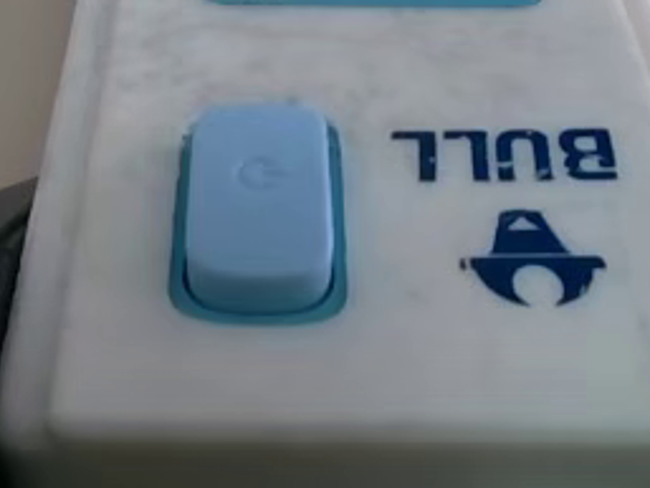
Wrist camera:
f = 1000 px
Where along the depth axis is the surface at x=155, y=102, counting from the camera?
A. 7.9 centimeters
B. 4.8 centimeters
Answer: A
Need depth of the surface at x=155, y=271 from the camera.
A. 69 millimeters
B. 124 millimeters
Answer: A
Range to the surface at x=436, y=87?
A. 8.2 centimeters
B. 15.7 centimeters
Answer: A
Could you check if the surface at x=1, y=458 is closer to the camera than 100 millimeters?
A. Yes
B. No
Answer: A
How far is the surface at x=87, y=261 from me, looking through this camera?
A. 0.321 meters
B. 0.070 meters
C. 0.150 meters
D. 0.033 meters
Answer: B
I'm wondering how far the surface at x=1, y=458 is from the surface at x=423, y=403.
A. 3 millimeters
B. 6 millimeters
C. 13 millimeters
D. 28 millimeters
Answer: D
